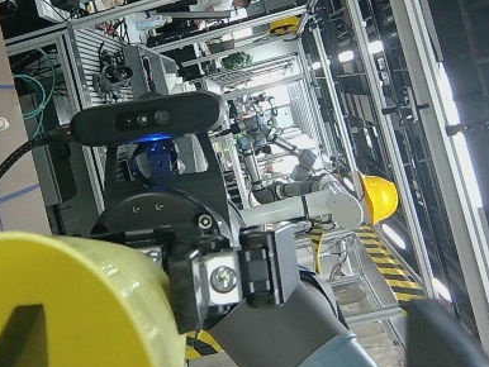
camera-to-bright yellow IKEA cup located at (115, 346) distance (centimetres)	15.7
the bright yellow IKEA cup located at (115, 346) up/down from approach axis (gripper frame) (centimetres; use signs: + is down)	0.8
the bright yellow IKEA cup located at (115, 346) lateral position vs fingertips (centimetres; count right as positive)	-2.9
